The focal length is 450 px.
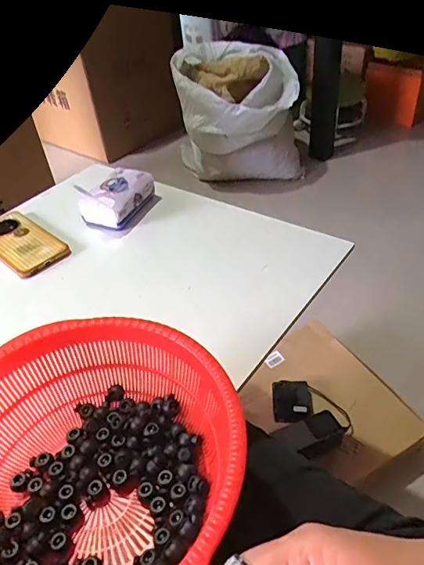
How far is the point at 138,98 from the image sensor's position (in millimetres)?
1640

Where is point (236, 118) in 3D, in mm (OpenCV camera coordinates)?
(80, -532, 1459)

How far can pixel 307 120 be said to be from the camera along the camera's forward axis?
1.842 meters

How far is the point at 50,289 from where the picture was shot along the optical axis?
608mm

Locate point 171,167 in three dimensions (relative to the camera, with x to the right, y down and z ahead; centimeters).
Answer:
(-16.1, -46.2, 180.0)

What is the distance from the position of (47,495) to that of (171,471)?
0.323 ft

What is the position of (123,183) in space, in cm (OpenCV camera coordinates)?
(-13.3, -14.8, 67.2)

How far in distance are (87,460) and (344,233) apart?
5.384ft

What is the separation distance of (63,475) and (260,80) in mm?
1360

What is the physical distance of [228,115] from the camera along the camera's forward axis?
4.781 feet

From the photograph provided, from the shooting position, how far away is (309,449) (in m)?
0.795

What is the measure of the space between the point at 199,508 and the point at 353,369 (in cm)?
68.9

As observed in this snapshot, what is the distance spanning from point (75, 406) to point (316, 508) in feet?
0.820

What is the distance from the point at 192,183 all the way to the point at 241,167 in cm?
23.6

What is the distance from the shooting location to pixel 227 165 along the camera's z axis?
1.653 meters

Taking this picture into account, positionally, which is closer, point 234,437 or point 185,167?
point 234,437

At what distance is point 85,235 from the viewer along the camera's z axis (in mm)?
651

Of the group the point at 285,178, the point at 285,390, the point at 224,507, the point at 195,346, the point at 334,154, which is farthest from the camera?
the point at 334,154

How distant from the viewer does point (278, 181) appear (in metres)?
1.690

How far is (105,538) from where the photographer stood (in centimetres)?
33.9

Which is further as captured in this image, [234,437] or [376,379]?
[376,379]

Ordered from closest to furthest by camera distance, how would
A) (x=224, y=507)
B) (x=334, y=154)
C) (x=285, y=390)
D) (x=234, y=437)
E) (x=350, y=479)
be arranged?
(x=224, y=507) → (x=234, y=437) → (x=350, y=479) → (x=285, y=390) → (x=334, y=154)

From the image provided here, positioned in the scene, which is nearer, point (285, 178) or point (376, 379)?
point (376, 379)
